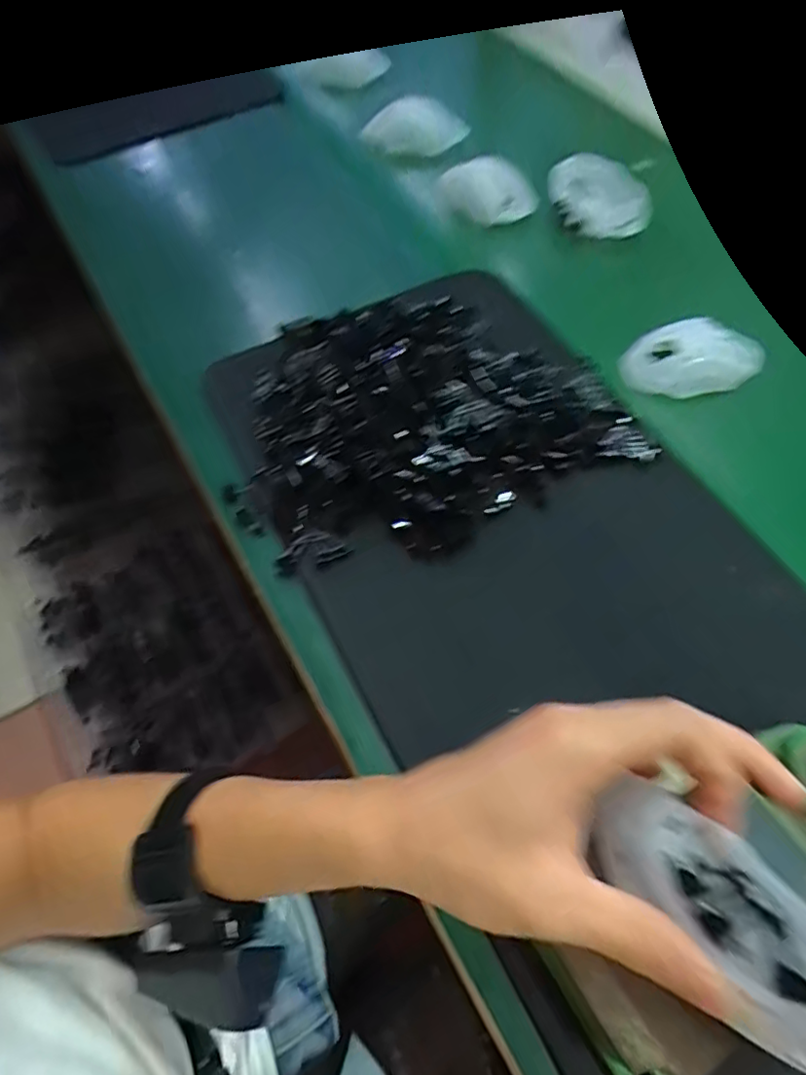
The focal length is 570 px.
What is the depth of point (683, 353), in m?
0.496
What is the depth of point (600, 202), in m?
0.629
